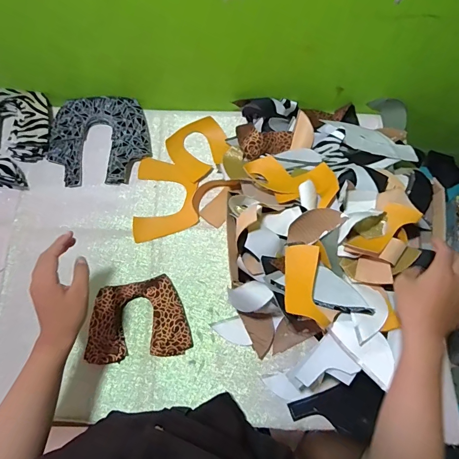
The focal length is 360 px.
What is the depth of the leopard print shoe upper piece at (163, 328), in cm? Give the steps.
Endpoints: (88, 328), (190, 329)
Real size ≈ 17.2 cm
Size in the image = √((190 − 88)² + (329 − 328)²) = 102 px
Distance = focal length × real size ÷ size in the image = 360 × 17.2 ÷ 102 = 60.7 cm
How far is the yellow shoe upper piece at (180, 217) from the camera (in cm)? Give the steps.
Endpoints: (150, 158), (150, 241)
Real size ≈ 16.0 cm
Size in the image = 241 − 158 = 83 px
Distance = focal length × real size ÷ size in the image = 360 × 16.0 ÷ 83 = 69.4 cm
